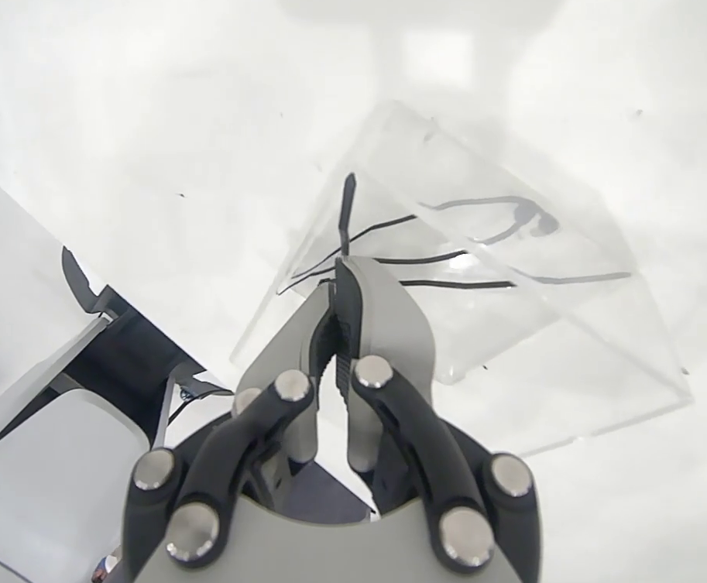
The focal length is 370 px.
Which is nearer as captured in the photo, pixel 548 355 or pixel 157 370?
pixel 548 355

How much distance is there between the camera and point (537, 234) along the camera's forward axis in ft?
0.362

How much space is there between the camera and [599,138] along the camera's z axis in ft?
0.295

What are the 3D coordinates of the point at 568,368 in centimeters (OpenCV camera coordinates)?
(8.1, 2.9, 14.1)

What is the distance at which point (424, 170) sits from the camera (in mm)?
108

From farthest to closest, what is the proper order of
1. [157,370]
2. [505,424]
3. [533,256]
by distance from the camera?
[157,370]
[505,424]
[533,256]

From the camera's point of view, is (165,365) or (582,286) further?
(165,365)

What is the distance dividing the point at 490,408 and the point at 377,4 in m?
0.158

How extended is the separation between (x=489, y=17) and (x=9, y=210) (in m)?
1.958

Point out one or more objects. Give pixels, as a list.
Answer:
- black zip tie (345, 216)
- clear plastic tray (561, 356)

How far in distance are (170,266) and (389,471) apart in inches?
5.57

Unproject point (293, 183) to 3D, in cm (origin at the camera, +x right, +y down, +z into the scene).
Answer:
(-1.8, -3.6, 12.4)

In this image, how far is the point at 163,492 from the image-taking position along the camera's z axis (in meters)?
0.068

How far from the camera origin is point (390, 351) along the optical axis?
0.317 feet

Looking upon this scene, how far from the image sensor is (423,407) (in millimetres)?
82

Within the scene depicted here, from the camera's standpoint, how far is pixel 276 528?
0.203ft

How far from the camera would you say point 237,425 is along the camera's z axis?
0.261ft

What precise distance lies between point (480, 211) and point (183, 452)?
10.1cm
